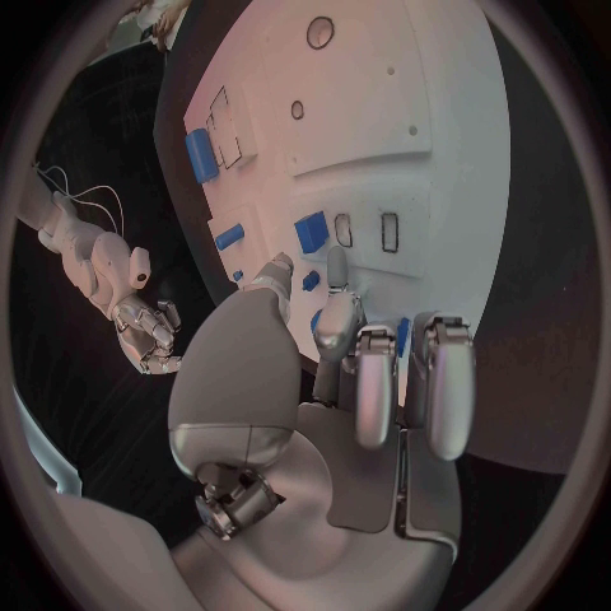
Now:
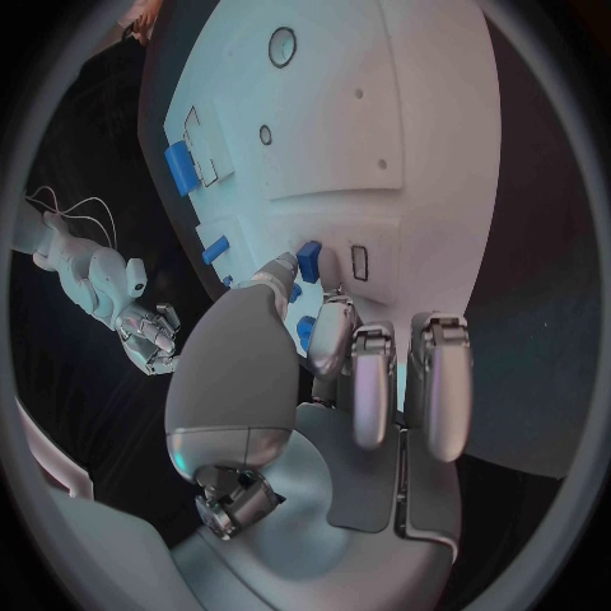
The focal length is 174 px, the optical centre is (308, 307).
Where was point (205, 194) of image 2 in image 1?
[222, 183]
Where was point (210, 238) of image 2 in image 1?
[223, 228]
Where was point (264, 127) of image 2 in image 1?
[296, 103]
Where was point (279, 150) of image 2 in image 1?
[310, 124]
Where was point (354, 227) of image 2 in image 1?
[385, 193]
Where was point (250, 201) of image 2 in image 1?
[271, 183]
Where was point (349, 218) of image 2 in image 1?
[380, 185]
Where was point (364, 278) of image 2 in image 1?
[394, 249]
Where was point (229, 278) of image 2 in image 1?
[240, 272]
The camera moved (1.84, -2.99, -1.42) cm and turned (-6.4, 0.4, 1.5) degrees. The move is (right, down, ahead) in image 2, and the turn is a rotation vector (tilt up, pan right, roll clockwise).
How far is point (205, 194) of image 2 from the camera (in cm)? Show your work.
Same point in image 1: (222, 183)
Lens distortion: too large to triangulate
Estimated depth ≈ 20.0 cm
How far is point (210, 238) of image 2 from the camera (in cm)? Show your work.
Same point in image 1: (223, 228)
Lens distortion: too large to triangulate
Estimated depth ≈ 23.7 cm
